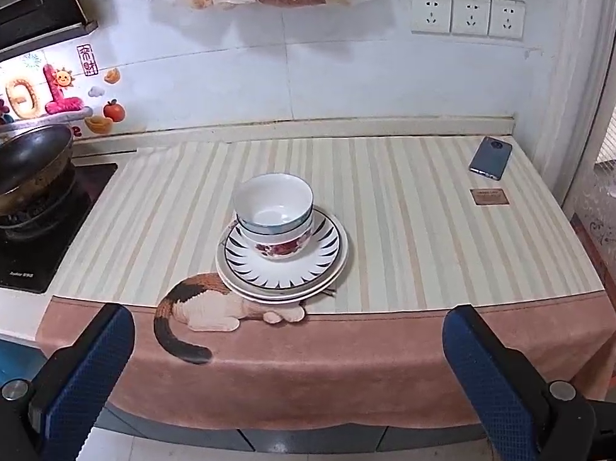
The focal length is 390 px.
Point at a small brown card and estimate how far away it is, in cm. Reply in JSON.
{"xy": [484, 194], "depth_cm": 70.2}
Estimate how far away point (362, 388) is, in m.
0.51
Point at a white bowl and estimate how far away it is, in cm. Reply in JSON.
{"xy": [270, 203], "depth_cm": 60.4}
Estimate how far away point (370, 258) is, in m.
0.61
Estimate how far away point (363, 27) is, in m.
0.74
